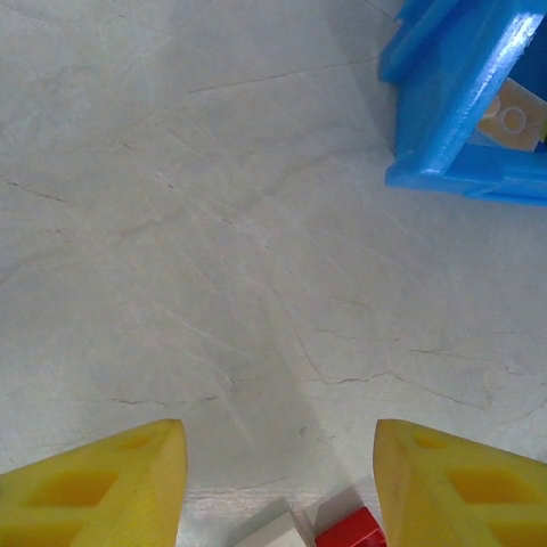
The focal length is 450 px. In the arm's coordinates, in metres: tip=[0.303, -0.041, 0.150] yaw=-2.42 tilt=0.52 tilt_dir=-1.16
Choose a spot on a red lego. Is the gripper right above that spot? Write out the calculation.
Red lego: pixel (359, 530)
Spot straight below the gripper: (232, 355)
Gap right in the picture ≈ 0.061 m
Gap up in the picture ≈ -0.085 m
Picture right, in the arm's axes = (cos(yaw), sin(yaw)) = (cos(-2.42), sin(-2.42)) = (-0.751, -0.661)
Picture up, in the arm's axes = (-sin(yaw), cos(yaw)) = (0.661, -0.751)
Move = gap right * picture right + gap up * picture up = 0.061 * (-0.751, -0.661) + (-0.085) * (0.661, -0.751) = (-0.102, 0.024) m
New position = tip + move = (0.303, -0.041) + (-0.102, 0.024) = (0.201, -0.017) m
Distance to move = sqrt((-0.102)^2 + 0.024^2) = 0.105 m
Lined up (within 0.02 m)? 0.105 >= 0.02, so no
